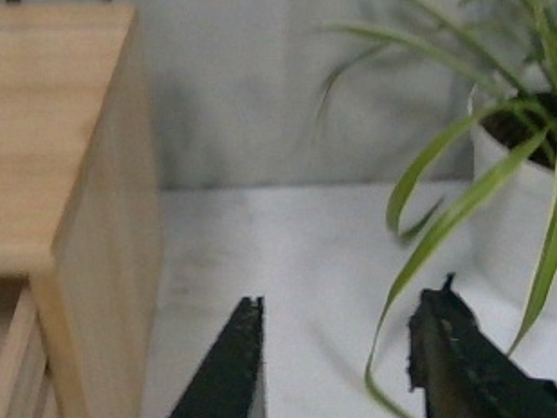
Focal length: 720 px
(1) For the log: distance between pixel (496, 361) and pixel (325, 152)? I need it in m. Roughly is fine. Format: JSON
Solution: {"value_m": 0.55}
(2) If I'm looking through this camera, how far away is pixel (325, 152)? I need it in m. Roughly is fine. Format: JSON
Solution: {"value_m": 0.63}
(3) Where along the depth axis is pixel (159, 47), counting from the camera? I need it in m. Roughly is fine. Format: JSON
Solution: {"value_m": 0.55}
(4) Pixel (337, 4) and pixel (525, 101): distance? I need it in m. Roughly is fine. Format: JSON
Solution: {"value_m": 0.15}
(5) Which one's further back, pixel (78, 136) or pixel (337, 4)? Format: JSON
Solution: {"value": "pixel (337, 4)"}
